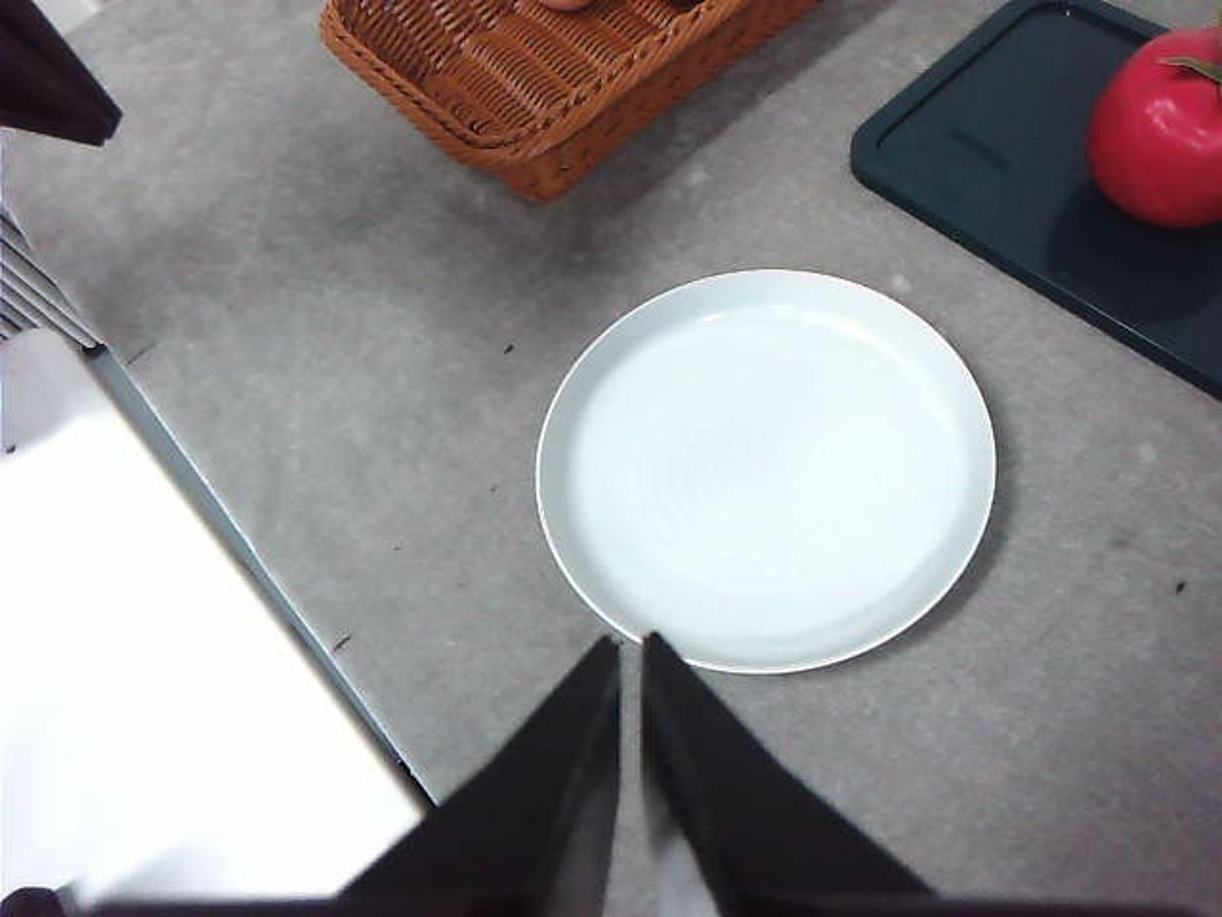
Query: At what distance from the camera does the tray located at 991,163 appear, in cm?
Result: 41.7 cm.
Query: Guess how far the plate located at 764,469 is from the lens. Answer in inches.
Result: I'd estimate 14.4 in.
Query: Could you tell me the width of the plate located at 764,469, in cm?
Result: Something like 18.5 cm.
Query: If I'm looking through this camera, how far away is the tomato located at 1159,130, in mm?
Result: It's roughly 338 mm from the lens.
